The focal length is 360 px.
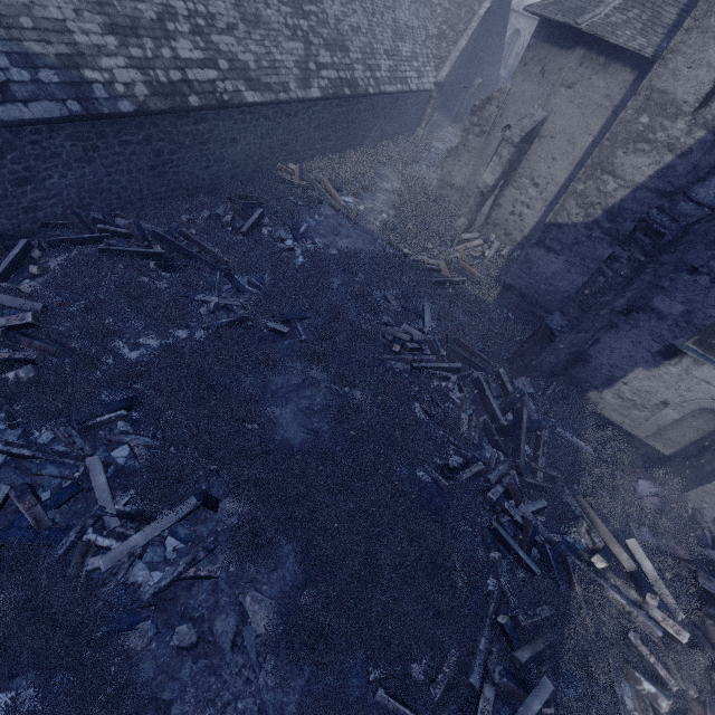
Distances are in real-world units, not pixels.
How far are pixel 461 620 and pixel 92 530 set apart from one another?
5.97m

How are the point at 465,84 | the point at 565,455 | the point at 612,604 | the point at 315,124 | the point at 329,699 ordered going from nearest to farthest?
1. the point at 329,699
2. the point at 612,604
3. the point at 565,455
4. the point at 315,124
5. the point at 465,84

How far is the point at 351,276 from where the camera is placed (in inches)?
451

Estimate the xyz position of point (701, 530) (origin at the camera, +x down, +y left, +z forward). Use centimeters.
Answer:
(415, -827, 860)

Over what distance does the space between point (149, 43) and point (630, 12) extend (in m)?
13.8

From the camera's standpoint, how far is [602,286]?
803cm

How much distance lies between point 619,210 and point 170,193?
43.3 feet

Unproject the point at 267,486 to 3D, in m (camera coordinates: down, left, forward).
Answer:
(2.28, 1.59, 6.31)

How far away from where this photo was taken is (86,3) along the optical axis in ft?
27.2

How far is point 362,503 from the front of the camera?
6637mm

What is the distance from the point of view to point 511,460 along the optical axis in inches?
328

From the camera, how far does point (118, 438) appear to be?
6.33 metres

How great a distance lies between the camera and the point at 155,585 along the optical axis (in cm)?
514

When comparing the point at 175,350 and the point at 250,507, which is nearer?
the point at 250,507

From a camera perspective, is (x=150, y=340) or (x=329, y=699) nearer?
(x=329, y=699)

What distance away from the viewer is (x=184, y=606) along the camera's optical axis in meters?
5.26

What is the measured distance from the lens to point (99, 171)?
362 inches

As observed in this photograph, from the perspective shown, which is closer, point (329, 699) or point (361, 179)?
point (329, 699)

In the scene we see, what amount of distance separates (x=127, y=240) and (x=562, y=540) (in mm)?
12595

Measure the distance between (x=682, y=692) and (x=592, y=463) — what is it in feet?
13.6

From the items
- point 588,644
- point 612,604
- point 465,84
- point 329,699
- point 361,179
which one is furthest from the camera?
point 465,84

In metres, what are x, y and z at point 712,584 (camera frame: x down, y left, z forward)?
(4.60, -7.17, 7.23)

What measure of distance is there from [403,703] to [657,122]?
1290cm
